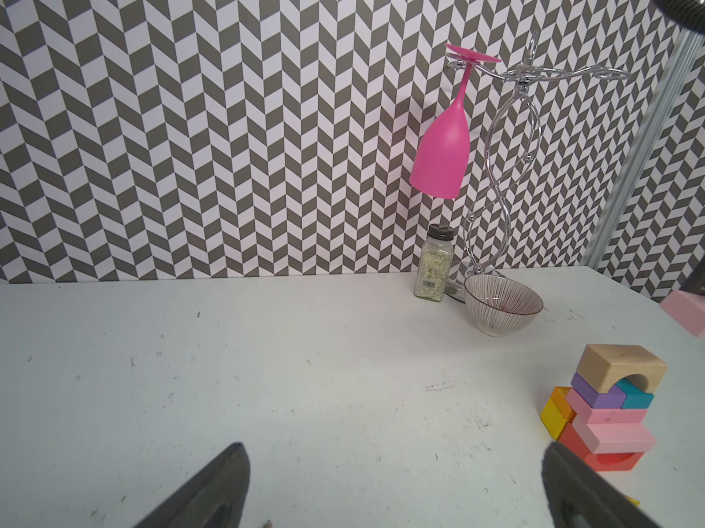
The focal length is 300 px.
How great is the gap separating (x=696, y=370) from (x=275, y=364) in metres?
0.609

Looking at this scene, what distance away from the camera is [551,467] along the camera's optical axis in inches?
2.92

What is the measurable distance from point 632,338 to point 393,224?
456mm

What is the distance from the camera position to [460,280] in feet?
1.698

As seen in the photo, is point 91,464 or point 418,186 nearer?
point 91,464

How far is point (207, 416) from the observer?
0.282 m

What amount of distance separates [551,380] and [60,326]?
598 mm

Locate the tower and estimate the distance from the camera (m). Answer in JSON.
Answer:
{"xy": [607, 412], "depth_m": 0.226}

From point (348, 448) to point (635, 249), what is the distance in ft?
2.775

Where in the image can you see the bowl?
(504, 303)

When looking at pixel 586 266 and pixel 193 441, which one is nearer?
pixel 193 441

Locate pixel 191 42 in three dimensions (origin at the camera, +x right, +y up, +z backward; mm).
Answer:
(-198, 259, -430)

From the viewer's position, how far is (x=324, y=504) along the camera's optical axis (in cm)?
21.5

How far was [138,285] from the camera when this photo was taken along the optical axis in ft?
1.578

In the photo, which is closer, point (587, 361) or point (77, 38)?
point (587, 361)

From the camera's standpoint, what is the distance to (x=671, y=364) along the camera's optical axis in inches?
14.91

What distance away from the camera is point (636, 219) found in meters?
0.665

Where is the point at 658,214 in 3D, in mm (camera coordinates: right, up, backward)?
(724, 115, -618)

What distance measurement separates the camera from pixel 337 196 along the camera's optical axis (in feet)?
1.780
